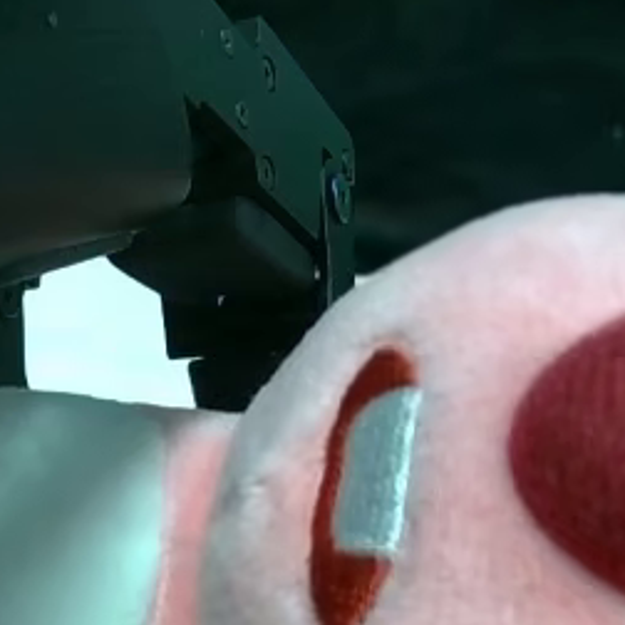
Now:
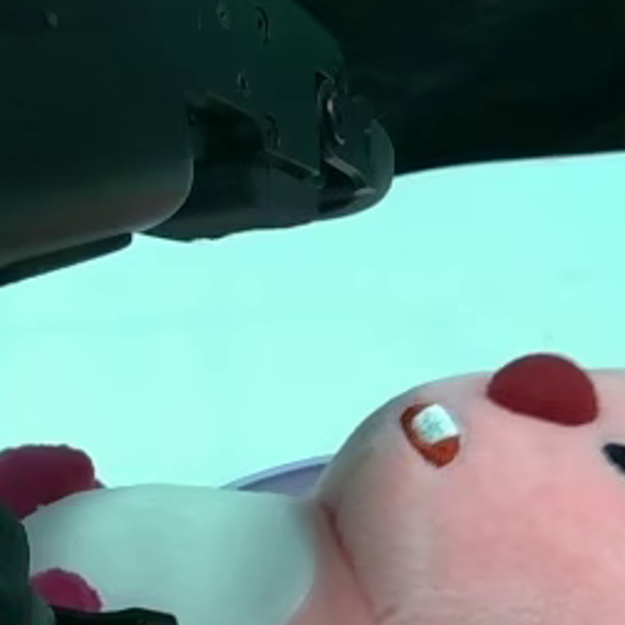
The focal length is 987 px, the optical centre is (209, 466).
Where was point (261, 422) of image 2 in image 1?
hidden
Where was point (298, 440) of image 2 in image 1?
hidden
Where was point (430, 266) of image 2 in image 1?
hidden
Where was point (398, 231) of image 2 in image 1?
hidden
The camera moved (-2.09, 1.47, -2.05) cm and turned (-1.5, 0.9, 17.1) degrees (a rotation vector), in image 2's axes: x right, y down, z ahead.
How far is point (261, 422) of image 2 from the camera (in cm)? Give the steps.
Match in image 1: hidden, so can't triangulate
Estimated depth ~ 35.3 cm
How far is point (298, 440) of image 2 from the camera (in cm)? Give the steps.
Match in image 1: hidden, so can't triangulate
Estimated depth ~ 34.6 cm
